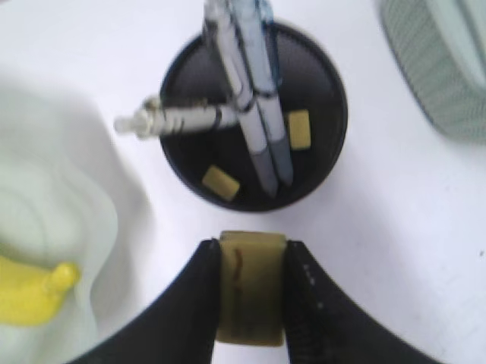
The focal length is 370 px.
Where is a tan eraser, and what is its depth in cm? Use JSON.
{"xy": [250, 287], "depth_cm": 11.2}
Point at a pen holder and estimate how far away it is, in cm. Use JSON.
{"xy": [313, 83], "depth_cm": 17.3}
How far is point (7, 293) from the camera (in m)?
0.221
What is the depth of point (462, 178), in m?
0.258
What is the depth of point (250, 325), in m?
0.113
